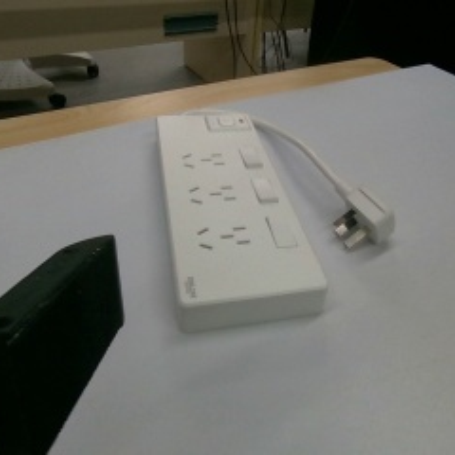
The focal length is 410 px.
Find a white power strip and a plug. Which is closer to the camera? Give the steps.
White power strip: pixel (249, 272), depth ≈ 23.6 cm
Plug: pixel (366, 222), depth ≈ 28.4 cm
Depths: 23.6 < 28.4
Answer: white power strip
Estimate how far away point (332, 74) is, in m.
0.613
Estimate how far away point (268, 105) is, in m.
0.463
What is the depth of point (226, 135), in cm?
35.0
